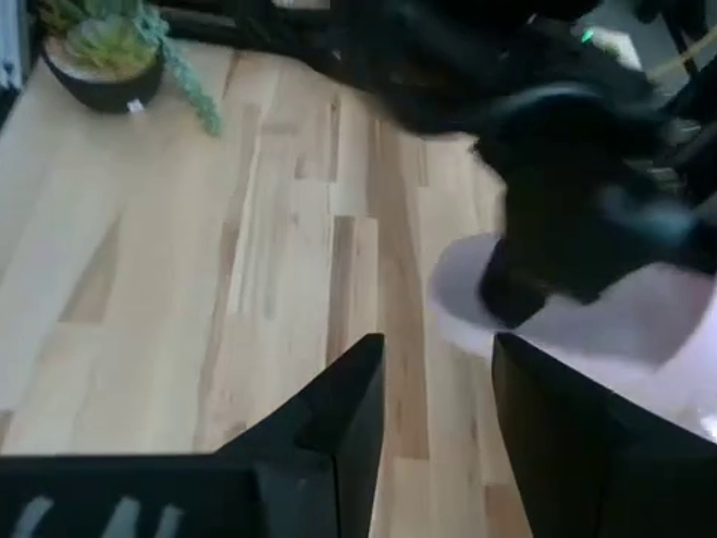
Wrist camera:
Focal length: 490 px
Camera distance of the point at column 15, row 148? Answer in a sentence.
The range from the camera to the point at column 15, row 148 is 47.6 centimeters.
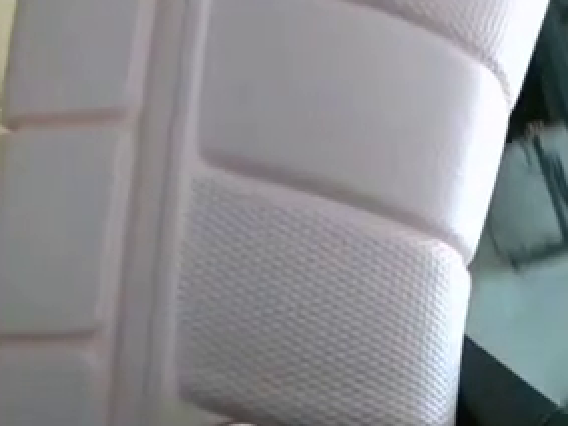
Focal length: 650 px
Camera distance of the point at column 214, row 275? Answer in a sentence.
The range from the camera to the point at column 214, row 275 is 7.5 centimeters.
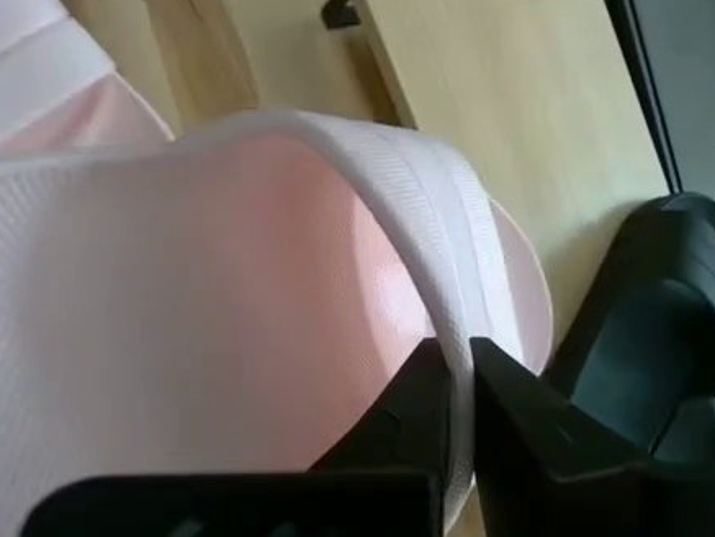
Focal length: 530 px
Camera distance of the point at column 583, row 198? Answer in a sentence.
The range from the camera to the point at column 583, row 198 is 33.5 centimeters.
